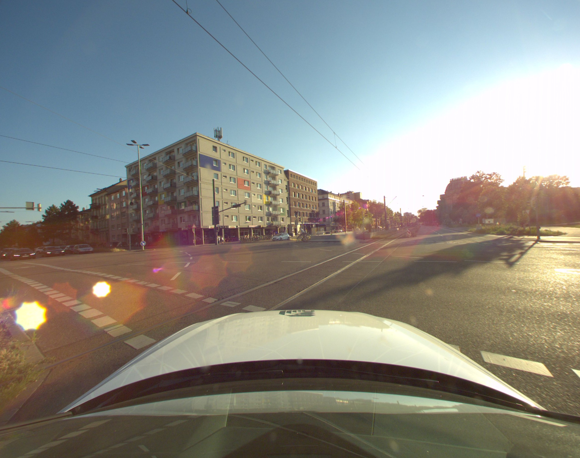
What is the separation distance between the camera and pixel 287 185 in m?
67.5

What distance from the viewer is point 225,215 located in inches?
1799

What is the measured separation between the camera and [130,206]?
55902 millimetres

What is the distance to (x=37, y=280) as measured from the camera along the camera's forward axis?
842 centimetres

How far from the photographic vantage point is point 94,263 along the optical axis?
14430 millimetres

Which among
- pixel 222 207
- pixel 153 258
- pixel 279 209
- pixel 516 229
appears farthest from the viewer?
pixel 279 209

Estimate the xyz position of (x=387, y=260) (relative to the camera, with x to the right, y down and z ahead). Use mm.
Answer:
(4066, 1385, 9393)

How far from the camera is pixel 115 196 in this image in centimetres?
6115

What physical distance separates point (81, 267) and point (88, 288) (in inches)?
341

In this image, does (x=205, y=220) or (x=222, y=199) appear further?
(x=222, y=199)

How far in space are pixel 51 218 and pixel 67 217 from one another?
63.3ft

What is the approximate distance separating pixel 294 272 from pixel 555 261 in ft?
29.2

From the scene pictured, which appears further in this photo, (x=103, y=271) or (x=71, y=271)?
(x=71, y=271)

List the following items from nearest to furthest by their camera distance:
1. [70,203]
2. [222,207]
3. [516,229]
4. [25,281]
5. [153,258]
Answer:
1. [25,281]
2. [153,258]
3. [516,229]
4. [222,207]
5. [70,203]

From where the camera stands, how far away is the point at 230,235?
53.5 meters

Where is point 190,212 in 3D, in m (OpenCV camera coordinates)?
(-19.59, -2.92, 41.17)

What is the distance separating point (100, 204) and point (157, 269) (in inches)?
3078

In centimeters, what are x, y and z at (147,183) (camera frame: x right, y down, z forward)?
(-3408, -1016, 5059)

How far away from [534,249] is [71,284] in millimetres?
19839

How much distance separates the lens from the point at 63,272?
34.9 feet

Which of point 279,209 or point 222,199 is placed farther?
point 279,209

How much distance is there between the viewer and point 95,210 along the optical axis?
6908 cm

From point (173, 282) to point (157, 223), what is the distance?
169ft
